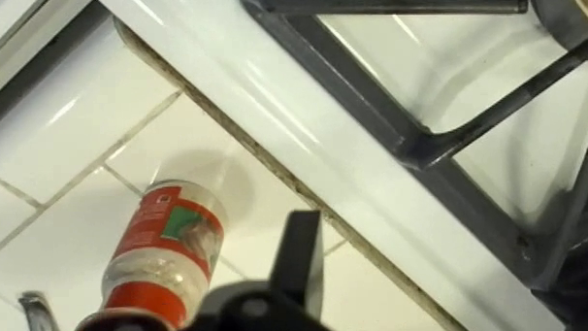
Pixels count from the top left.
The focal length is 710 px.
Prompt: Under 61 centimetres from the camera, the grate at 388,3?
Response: yes

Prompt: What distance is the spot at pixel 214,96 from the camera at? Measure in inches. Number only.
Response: 13.2

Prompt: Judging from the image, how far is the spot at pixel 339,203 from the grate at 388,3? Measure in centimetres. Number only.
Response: 12.3

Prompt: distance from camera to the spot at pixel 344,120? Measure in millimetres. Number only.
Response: 336

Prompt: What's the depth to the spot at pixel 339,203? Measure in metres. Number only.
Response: 0.362

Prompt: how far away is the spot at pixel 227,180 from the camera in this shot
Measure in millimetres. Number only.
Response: 357

